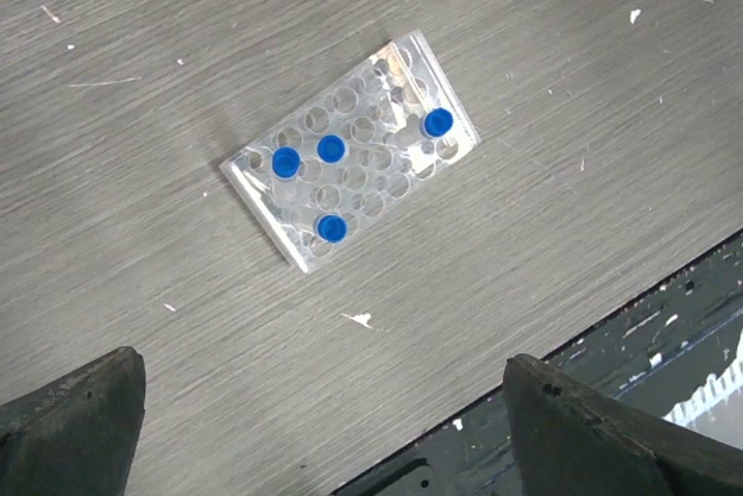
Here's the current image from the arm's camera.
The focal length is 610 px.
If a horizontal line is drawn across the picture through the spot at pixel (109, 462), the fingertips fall above it.
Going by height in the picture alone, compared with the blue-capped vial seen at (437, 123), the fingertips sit lower.
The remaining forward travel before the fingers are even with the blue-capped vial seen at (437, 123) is 16.7 cm.
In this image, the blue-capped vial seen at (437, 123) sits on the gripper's right.
